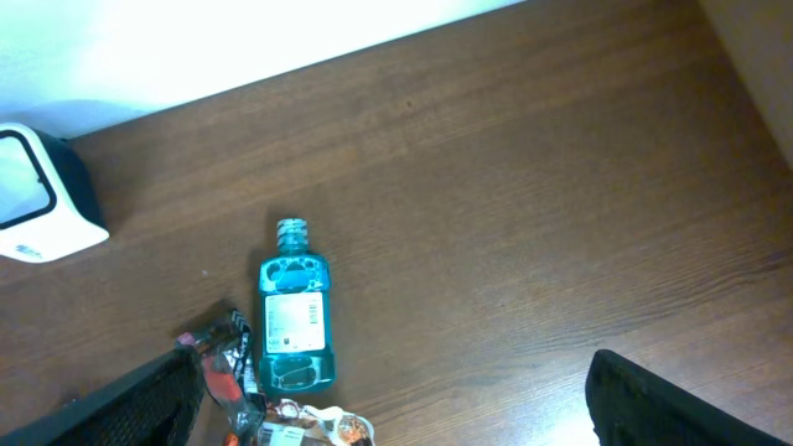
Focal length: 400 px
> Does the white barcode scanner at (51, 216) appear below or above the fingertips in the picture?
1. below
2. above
2. above
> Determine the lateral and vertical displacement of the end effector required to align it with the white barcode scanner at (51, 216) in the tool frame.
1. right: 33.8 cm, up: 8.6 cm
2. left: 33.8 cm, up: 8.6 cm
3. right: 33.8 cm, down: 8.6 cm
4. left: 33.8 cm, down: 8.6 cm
4. left: 33.8 cm, down: 8.6 cm
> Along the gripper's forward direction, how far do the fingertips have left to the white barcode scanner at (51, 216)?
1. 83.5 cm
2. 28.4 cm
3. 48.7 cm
2. 28.4 cm
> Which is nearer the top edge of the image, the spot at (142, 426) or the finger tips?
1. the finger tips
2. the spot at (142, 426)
1. the finger tips
